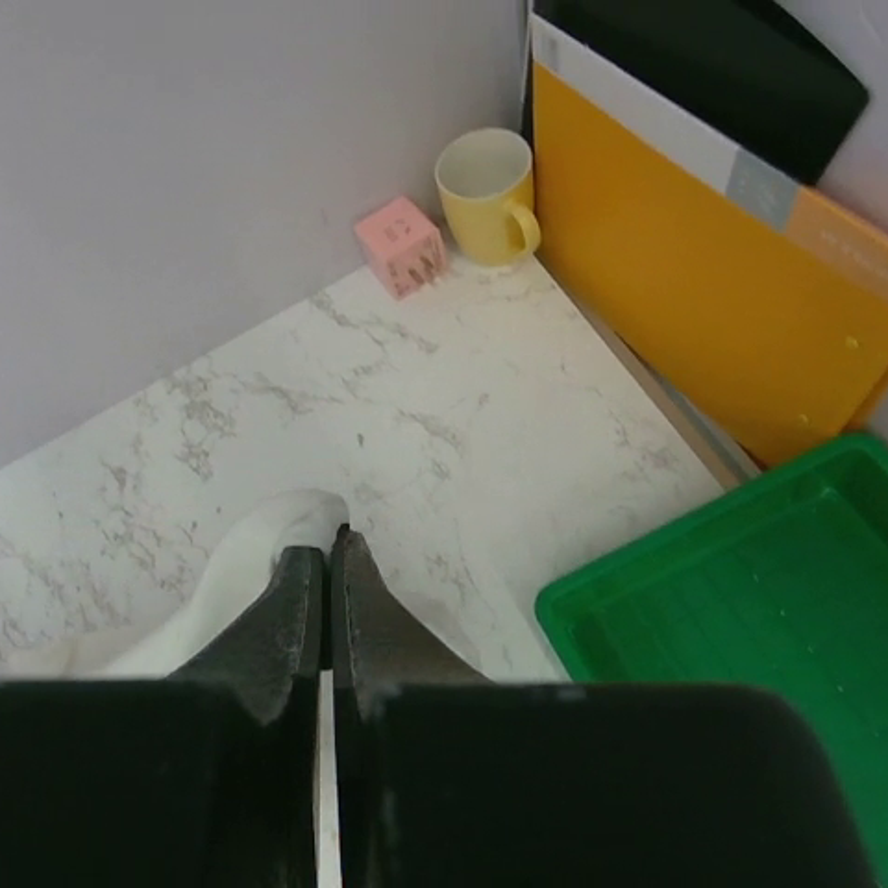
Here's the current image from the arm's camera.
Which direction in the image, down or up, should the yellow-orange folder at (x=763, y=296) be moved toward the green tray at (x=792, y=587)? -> Down.
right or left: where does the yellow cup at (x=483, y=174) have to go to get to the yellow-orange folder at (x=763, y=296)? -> Right.
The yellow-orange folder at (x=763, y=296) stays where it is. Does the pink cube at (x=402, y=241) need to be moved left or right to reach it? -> Right.
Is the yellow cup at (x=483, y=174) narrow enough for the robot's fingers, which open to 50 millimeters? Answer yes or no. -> No.
